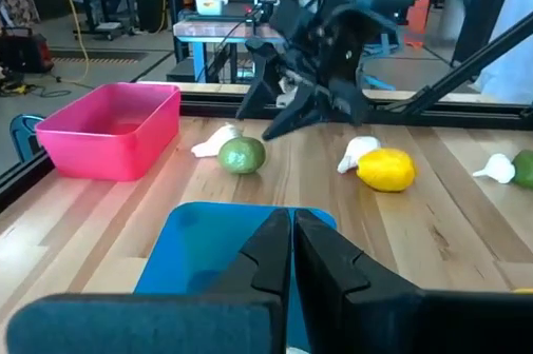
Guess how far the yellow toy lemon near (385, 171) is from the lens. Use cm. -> approx. 38.8 centimetres
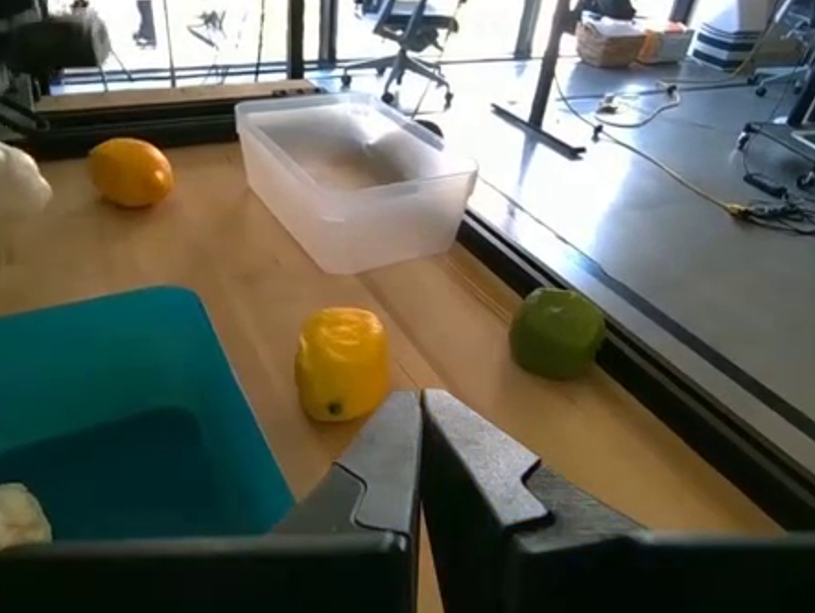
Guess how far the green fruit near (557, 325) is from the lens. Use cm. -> approx. 32.9 centimetres
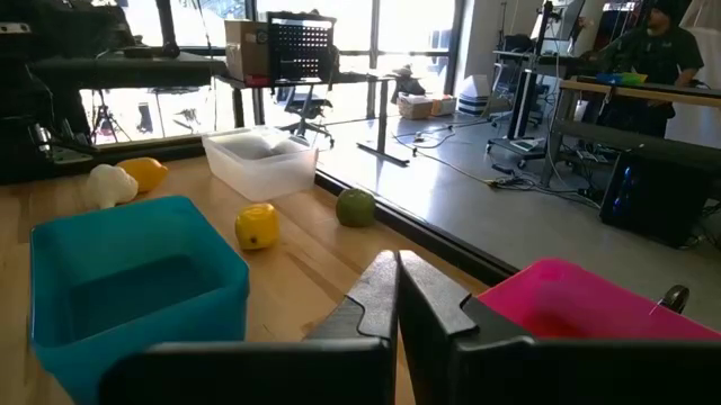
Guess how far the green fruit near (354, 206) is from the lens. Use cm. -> approx. 46.2 centimetres
